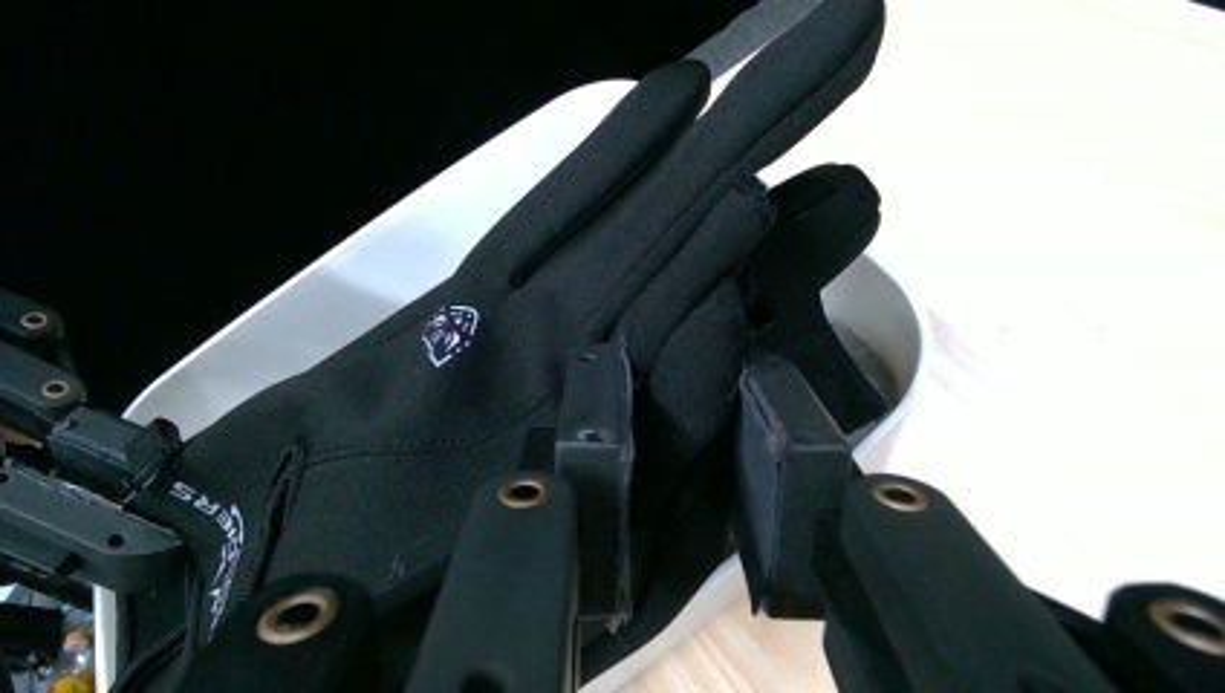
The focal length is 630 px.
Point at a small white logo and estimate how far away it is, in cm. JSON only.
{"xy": [449, 333], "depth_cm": 12.5}
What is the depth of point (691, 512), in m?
0.09
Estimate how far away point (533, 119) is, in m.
0.28
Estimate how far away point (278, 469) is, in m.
0.13
